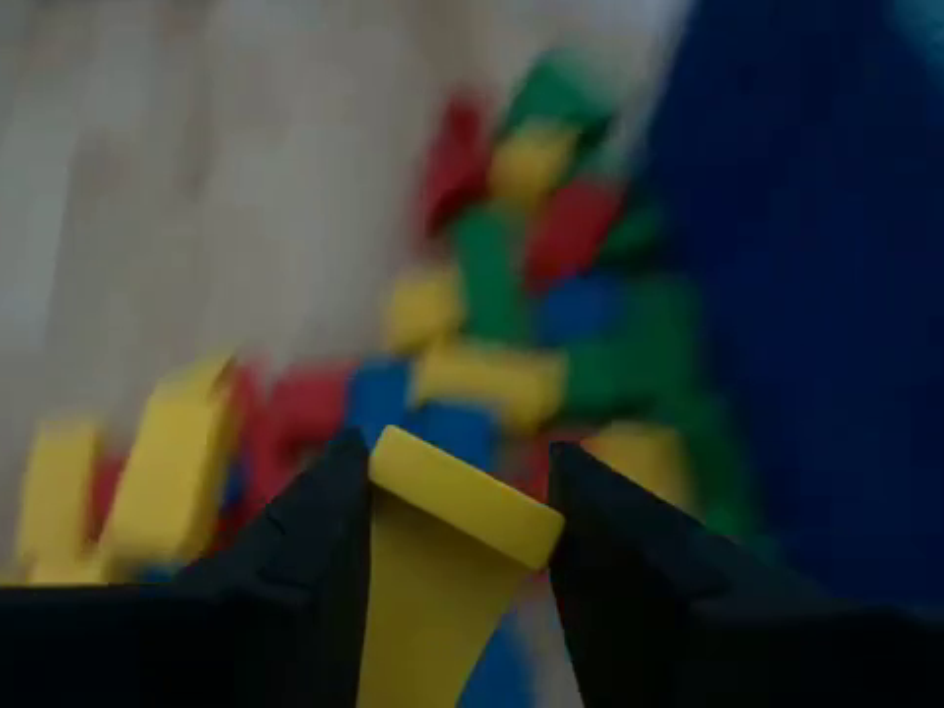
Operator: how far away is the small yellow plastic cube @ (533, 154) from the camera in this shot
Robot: approximately 0.342 m
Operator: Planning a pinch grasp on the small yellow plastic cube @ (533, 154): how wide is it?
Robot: approximately 0.038 m
